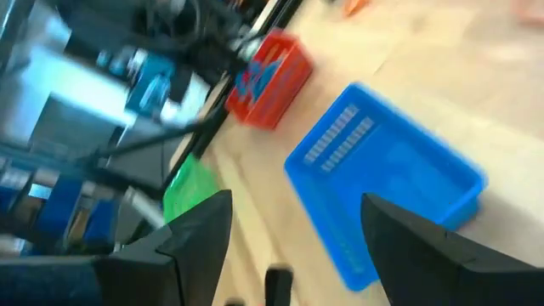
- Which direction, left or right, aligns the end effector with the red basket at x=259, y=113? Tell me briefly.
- Looks like left.
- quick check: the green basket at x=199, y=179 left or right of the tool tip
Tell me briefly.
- Confirmed: left.
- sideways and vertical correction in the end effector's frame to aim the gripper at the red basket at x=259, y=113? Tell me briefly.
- The gripper should go 32mm to the left and 33mm down.
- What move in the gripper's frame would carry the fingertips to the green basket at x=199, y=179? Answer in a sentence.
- It's 143mm to the left, 159mm down and 350mm forward in the gripper's frame.
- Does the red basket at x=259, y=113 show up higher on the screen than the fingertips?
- Yes.
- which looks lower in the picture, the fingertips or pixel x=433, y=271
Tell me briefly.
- In the picture, pixel x=433, y=271 appears lower than the fingertips.
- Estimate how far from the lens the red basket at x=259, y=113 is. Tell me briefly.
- The depth is 421mm.
